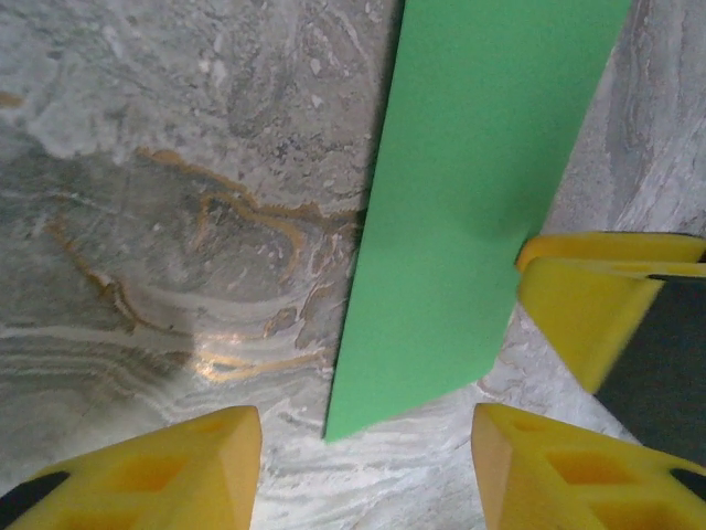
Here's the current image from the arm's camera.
Question: The green paper sheet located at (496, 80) closer than 20 centimetres to the fingertips?
[a] Yes
[b] No
Answer: [a]

